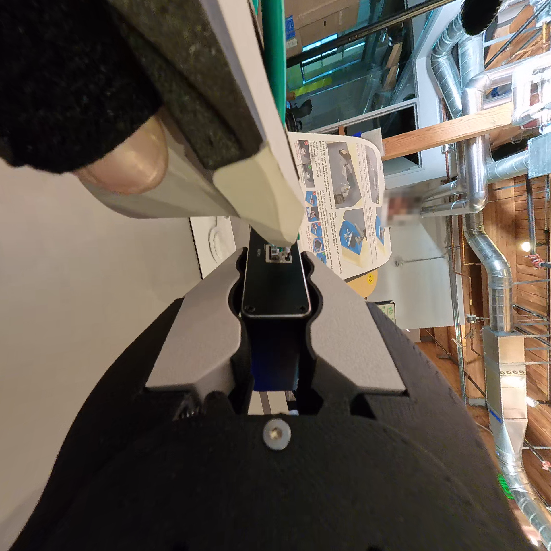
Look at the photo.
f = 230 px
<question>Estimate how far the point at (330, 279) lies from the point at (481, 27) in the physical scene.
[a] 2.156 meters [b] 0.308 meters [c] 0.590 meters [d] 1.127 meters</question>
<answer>a</answer>
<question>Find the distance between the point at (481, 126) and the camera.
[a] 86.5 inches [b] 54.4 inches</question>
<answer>a</answer>
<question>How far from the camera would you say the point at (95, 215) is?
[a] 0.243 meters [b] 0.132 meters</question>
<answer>a</answer>
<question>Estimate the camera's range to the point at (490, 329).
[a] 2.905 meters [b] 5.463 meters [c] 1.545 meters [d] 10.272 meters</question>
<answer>a</answer>
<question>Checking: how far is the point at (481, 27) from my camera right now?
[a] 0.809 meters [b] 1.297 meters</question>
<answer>b</answer>
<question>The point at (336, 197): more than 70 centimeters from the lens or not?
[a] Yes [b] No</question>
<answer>b</answer>
